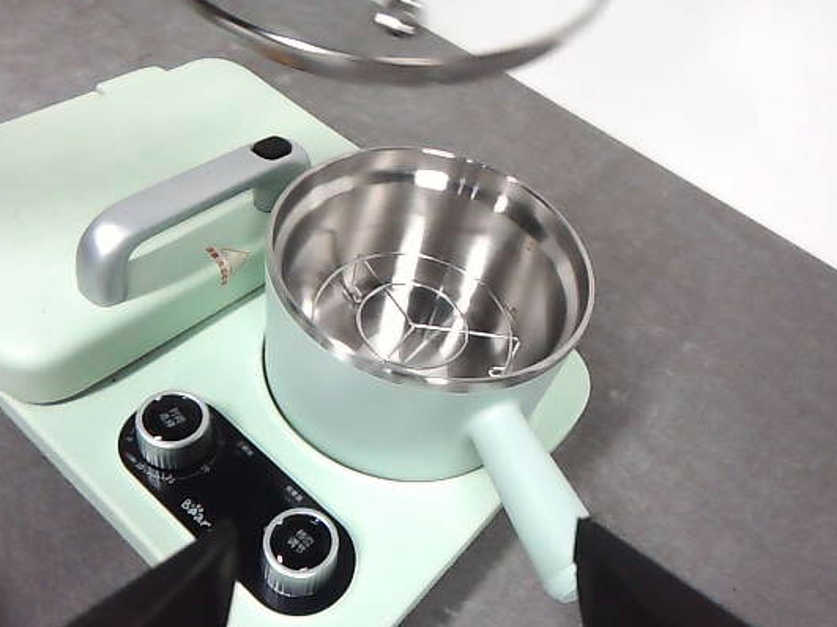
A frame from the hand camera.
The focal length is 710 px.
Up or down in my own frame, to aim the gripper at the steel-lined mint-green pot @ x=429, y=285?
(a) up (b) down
(b) down
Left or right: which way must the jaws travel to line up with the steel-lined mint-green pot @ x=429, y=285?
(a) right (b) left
(a) right
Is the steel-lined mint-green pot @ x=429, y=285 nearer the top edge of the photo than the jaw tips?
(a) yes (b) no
(a) yes
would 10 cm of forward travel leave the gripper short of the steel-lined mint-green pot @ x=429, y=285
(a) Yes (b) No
(a) Yes
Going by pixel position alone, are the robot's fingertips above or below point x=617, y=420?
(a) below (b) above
(a) below
